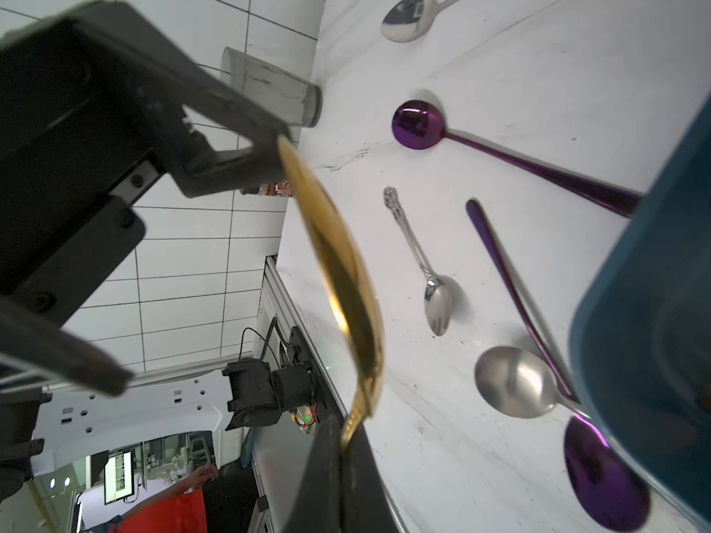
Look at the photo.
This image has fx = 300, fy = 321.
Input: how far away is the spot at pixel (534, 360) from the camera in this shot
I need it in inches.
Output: Approx. 8.2 inches.
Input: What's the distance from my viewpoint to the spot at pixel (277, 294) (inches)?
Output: Approx. 25.7 inches.
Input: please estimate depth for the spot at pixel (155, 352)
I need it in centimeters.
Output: Approx. 67.5 centimeters.
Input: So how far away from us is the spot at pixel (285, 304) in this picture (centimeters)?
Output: Approx. 62.4 centimeters.
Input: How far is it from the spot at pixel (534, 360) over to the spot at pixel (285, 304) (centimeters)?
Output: Approx. 49.7 centimeters.
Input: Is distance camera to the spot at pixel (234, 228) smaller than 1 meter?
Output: Yes.
